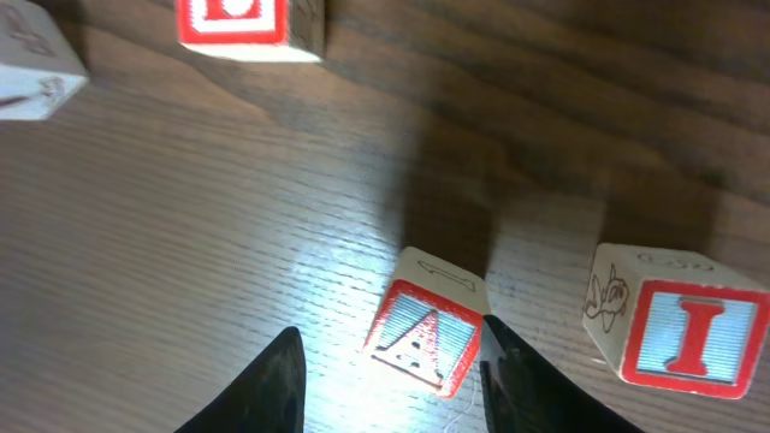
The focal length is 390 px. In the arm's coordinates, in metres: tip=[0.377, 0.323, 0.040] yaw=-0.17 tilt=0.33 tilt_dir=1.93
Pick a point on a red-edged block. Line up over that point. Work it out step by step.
Red-edged block: at (424, 338)
Going straight down, the gripper lands at: (389, 332)
Offset right in the image ≈ 0.010 m
Offset up in the image ≈ -0.001 m
Image right, in the arm's axes = (cos(yaw), sin(yaw)) = (cos(-0.17), sin(-0.17)) = (0.986, -0.169)
Image up, in the arm's axes = (-sin(yaw), cos(yaw)) = (0.169, 0.986)
Move = offset right × image right + offset up × image up = 0.010 × (0.986, -0.169) + (-0.001) × (0.169, 0.986) = (0.010, -0.003) m
Goal = tip + move = (0.377, 0.323) + (0.010, -0.003) = (0.387, 0.320) m
Distance to move = √(0.010² + (-0.003)²) = 0.010 m
Lined up already (within 0.02 m)? 0.010 < 0.02, so yes
